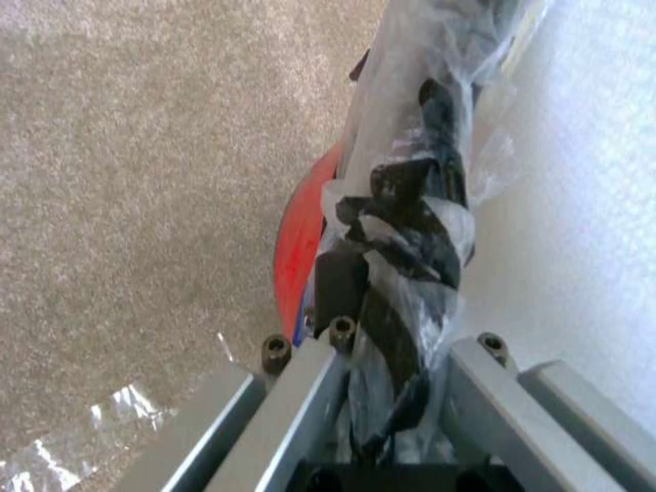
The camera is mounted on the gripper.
Estimate how far from the lens the surface at (x=90, y=29) is.
Options: 233 mm | 385 mm
385 mm

In this picture, how far from the camera is the surface at (x=203, y=141)?
Options: 405 mm | 614 mm | 932 mm
405 mm

I want to know how far the surface at (x=90, y=138) is from the camera.
Options: 361 mm | 194 mm
361 mm

Tell me if the surface at (x=153, y=122) is nearer to the camera than 200 mm.
Options: No | Yes
No

What is the depth value of the surface at (x=176, y=208)?
Options: 191 mm | 375 mm
375 mm

Distance from camera to the surface at (x=210, y=177): does it exceed 200 mm?
Options: No | Yes
Yes

How much is the distance from the surface at (x=90, y=138) to the surface at (x=176, y=208)?
Options: 306 mm | 181 mm | 107 mm | 63 mm
107 mm

